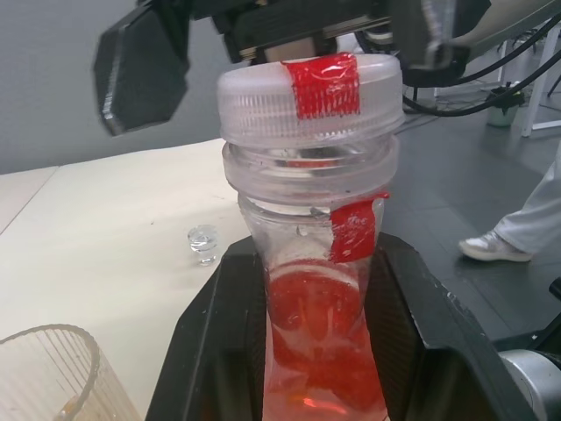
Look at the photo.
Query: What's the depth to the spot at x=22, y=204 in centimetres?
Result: 48.9
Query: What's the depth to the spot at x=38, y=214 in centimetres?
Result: 45.9
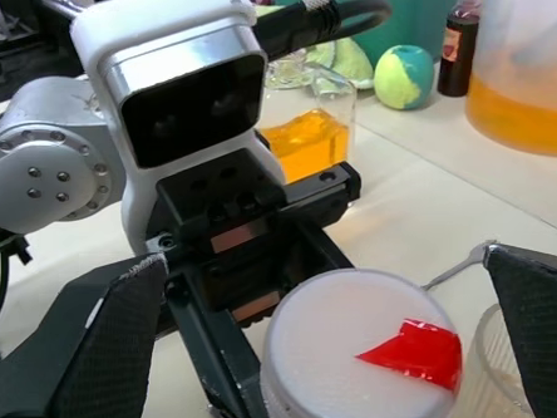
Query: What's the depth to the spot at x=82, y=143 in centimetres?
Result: 21.5
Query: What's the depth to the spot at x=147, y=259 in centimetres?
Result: 10.1
